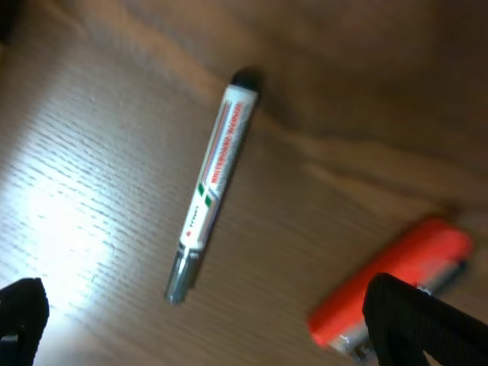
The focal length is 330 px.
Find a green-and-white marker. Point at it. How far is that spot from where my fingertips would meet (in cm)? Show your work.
Where the fingertips would meet: at (201, 302), depth ≈ 9.5 cm
Green-and-white marker: at (242, 92), depth ≈ 16.5 cm
Ahead = object depth − fingertip depth = 16.5 − 9.5 = 7.0 cm
Right of the fingertips ≈ 2.0 cm
Down from the fingertips ≈ -8.0 cm
Straight-line distance = √(ahead² + right² + down²) = √(7.0² + 2.0² + (-8.0)²) = 10.8 cm
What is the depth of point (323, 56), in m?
0.174
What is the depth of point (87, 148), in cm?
19.0
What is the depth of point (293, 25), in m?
0.171
